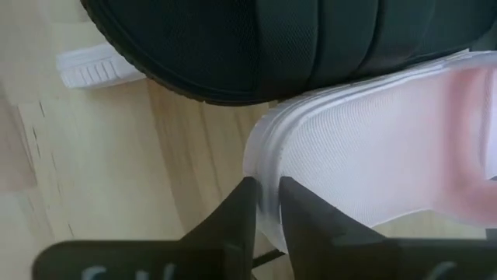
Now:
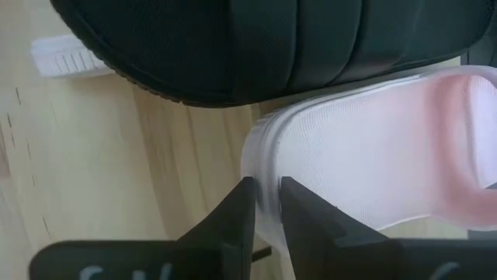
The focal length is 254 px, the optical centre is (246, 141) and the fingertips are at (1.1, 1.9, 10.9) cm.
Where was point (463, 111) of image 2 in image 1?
[482, 105]
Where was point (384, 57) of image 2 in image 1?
[400, 50]
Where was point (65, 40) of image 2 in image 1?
[89, 52]
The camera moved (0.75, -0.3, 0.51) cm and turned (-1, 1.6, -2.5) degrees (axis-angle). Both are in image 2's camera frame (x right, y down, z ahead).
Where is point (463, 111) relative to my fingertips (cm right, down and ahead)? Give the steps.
Match in image 1: (482, 105)
Lens distortion: small
Corrected for the turn = (482, 105) rotated by (1, -1.6, 2.5) degrees = (471, 111)
Parallax in x = 471 - 463 = 8 px, too small to triangulate
Depth by eye ≈ 16.4 cm
Right of the camera ≈ 14.3 cm
Down from the camera ≈ -2.0 cm
Offset = (right, down, depth) - fingertips = (14.3, -2.0, 16.4) - (1.1, 1.9, 10.9) = (13.2, -3.9, 5.5) cm
Is that point where the fingertips would close? no
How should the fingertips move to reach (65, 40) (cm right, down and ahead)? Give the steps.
Match in image 1: (89, 52)
Lens distortion: small
Corrected for the turn = (89, 52) rotated by (1, -1.6, 2.5) degrees = (82, 38)
Parallax in x = 82 - 65 = 17 px
Pixels from centre = 82 - 246 = -164 px
Depth = (focal length × move right - pixels from centre × move ahead) / parallax = (254 × 0.75 - (-164) × 0.51) / 17 = (190.5 - (-83.64)) / 17 = 274.14 / 17 = 16.1 cm
Right of the camera ≈ -11.6 cm
Down from the camera ≈ -6.5 cm
Offset = (right, down, depth) - fingertips = (-11.6, -6.5, 16.1) - (1.1, 1.9, 10.9) = (-12.7, -8.4, 5.2) cm
Is that point where the fingertips would close? no
